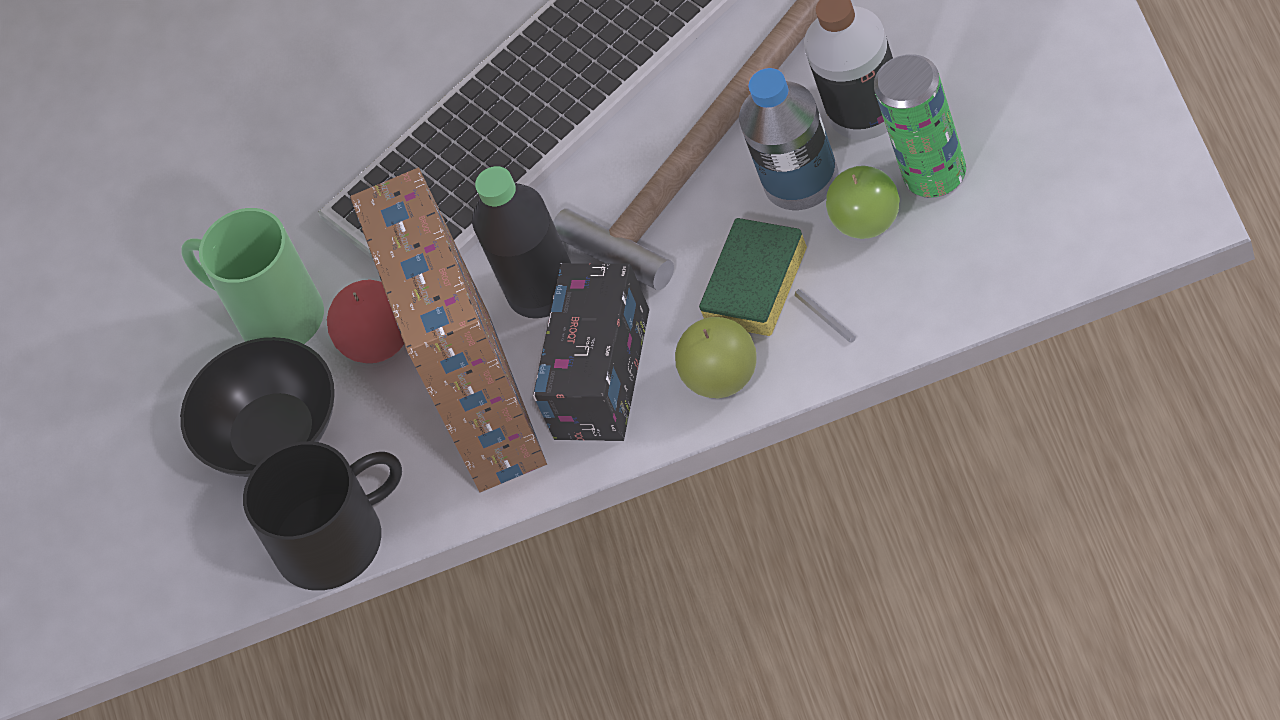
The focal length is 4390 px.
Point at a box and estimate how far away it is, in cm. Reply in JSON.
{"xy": [447, 330], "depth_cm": 337.8}
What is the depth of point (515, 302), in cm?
362.0
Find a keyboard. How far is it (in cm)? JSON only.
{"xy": [531, 102], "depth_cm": 373.4}
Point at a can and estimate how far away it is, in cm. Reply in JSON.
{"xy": [920, 125], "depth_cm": 351.6}
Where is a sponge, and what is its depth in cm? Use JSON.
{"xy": [754, 275], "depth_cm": 356.9}
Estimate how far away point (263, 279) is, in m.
3.59
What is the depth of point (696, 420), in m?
3.54
